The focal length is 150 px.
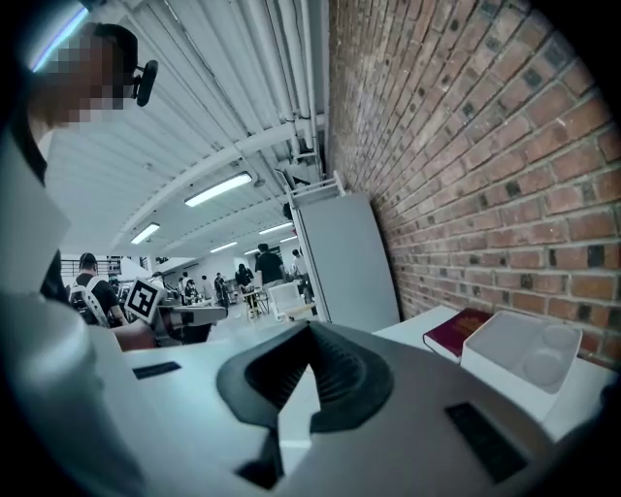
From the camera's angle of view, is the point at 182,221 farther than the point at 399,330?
Yes

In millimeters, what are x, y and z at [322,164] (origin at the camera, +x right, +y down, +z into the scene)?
(193, -1489, 2375)

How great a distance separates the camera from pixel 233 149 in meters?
1.632

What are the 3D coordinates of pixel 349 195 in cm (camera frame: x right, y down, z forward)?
(27.2, -37.9, 99.2)

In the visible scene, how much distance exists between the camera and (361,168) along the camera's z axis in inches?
41.93

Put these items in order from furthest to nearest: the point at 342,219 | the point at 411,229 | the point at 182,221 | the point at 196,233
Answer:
the point at 196,233 > the point at 182,221 > the point at 342,219 > the point at 411,229

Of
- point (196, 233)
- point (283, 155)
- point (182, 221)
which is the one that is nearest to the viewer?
point (283, 155)

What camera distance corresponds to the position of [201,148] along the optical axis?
58.27 inches

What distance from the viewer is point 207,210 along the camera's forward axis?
117.33 inches

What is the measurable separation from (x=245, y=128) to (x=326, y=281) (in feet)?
6.919

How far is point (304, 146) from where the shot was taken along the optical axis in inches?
71.53

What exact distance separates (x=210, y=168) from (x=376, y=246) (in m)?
2.331

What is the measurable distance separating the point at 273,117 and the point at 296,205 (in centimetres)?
120.3

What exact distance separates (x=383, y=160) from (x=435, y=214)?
1.478 feet

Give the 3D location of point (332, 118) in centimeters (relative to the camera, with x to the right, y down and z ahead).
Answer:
(21.4, -135.1, 122.0)

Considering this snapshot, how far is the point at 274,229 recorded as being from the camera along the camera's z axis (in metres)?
3.381

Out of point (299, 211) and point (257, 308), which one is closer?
point (299, 211)

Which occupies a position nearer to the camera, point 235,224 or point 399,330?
point 399,330

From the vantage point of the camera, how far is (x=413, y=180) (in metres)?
0.552

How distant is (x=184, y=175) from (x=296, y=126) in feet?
5.972

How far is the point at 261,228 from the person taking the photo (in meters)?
3.392

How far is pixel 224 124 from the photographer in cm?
130.8

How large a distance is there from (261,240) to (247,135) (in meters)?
2.265
